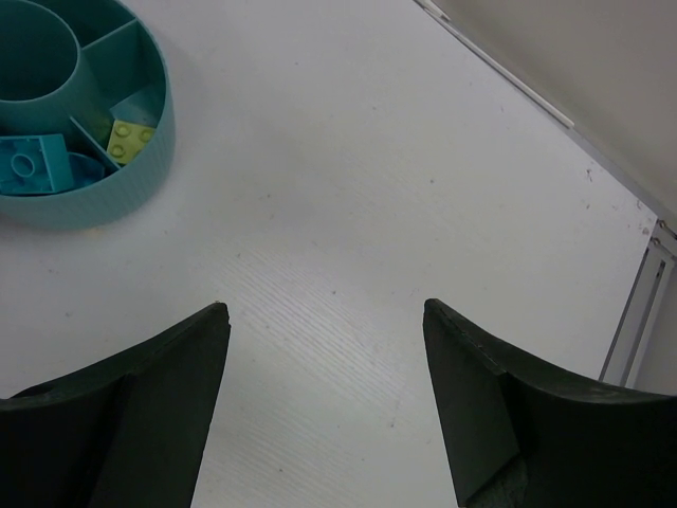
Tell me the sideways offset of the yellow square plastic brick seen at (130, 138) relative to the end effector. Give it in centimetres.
The arm's lateral step to align the jaws with the yellow square plastic brick seen at (130, 138) is 14.3 centimetres left.

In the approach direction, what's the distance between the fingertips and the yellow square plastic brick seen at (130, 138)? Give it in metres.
In the gripper's forward direction, the gap from the tips to the yellow square plastic brick seen at (130, 138) measures 0.173 metres.

